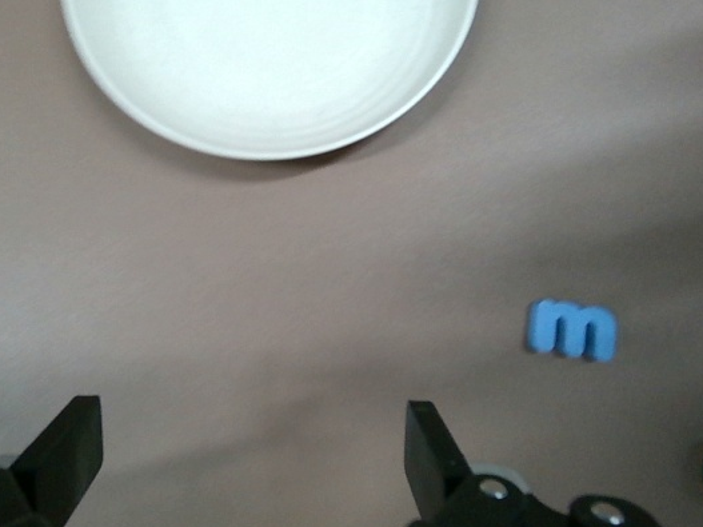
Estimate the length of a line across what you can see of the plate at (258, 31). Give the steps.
True span ≈ 18.5 cm
Opposite edges: (70, 32), (467, 32)
Span in the image = 467 − 70 = 397 px
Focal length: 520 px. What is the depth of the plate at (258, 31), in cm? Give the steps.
Distance = focal length × true span / span in the image = 520 × 18.5 / 397 = 24.2 cm
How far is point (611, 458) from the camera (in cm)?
23.7
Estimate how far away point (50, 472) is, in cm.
11.8
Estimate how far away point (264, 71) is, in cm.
26.2
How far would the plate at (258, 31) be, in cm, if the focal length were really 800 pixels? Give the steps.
Distance = focal length × true span / span in the image = 800 × 18.5 / 397 = 37.3 cm
